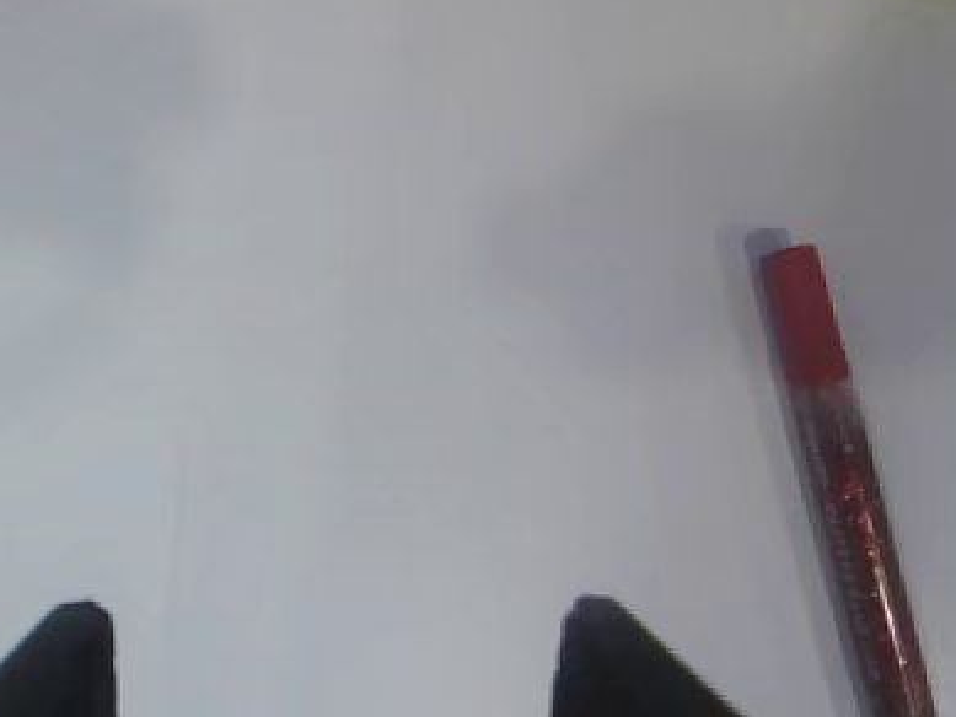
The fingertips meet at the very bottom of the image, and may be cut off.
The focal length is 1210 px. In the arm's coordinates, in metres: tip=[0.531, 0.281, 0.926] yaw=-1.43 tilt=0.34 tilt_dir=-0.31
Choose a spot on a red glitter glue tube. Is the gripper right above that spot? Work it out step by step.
Red glitter glue tube: at (841, 472)
Spot straight below the gripper: (223, 457)
Gap right in the image ~ 0.143 m
Gap up in the image ~ -0.003 m
Image right, in the arm's axes = (cos(yaw), sin(yaw)) = (cos(-1.43), sin(-1.43)) = (0.140, -0.990)
Image up, in the arm's axes = (-sin(yaw), cos(yaw)) = (0.990, 0.140)
Move = gap right * image right + gap up * image up = 0.143 * (0.140, -0.990) + (-0.003) * (0.990, 0.140) = (0.017, -0.142) m
Target = tip + move = (0.531, 0.281) + (0.017, -0.142) = (0.548, 0.139) m
Distance to move = sqrt(0.017**2 + (-0.142)**2) = 0.143 m
Lined up (within 0.02 m)? 0.143 >= 0.02, so no
